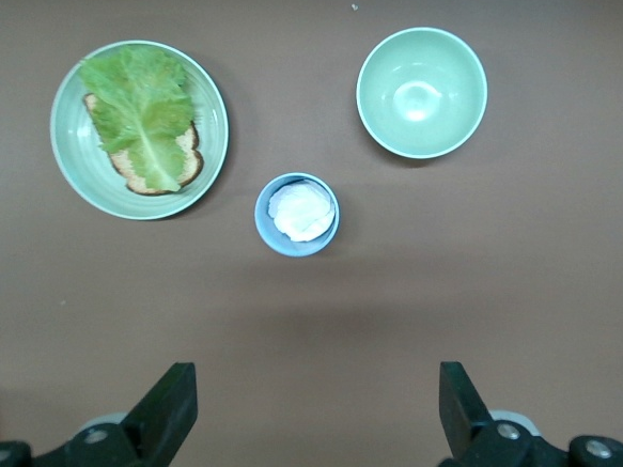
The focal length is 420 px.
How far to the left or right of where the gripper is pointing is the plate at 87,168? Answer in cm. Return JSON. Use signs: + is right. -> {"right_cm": -28.8}
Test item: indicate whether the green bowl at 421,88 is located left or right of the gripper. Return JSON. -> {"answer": "right"}
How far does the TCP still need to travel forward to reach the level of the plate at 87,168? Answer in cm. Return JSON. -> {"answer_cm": 31.7}
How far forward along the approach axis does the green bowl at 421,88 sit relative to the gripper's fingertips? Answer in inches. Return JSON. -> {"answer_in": 12.7}
